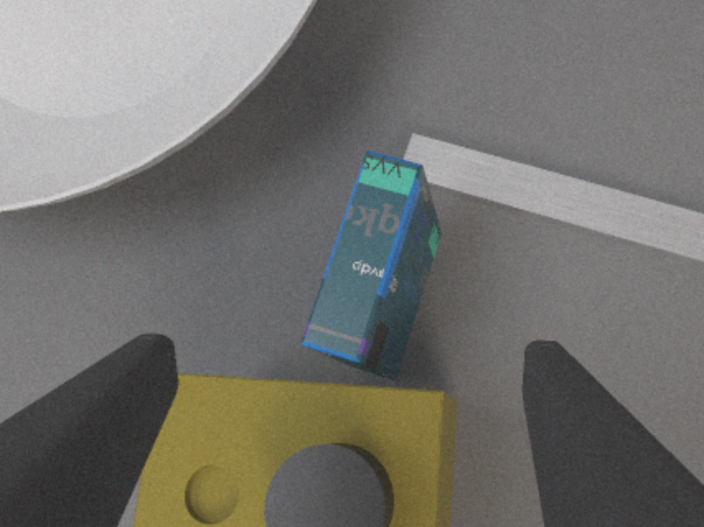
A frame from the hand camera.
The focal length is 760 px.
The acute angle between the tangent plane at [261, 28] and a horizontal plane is 39°.
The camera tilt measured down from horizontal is 74°.
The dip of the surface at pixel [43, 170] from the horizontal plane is 41°.
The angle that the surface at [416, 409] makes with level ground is 0°.
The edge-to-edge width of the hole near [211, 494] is 1.2 cm.
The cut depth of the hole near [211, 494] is 0.3 cm.
